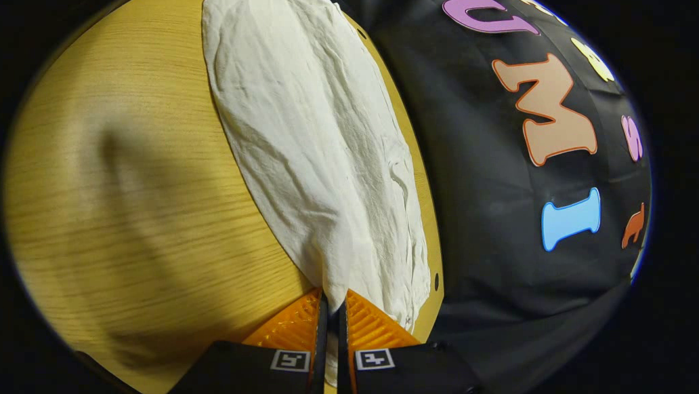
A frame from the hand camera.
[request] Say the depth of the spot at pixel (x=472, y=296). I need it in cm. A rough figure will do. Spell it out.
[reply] Sixty-one centimetres.
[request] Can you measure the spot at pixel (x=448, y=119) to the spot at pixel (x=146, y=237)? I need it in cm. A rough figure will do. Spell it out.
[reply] Seventy-five centimetres.
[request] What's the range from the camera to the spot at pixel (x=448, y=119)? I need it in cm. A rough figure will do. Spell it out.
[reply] Sixty-one centimetres.
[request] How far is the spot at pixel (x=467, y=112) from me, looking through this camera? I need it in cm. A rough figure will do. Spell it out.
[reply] Fifty-eight centimetres.
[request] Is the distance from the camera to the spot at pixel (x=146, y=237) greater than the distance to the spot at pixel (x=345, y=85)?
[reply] No.
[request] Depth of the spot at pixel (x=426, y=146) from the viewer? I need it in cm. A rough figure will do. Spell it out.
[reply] Sixty-six centimetres.
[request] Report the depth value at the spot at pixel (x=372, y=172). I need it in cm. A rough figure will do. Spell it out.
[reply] Twenty centimetres.
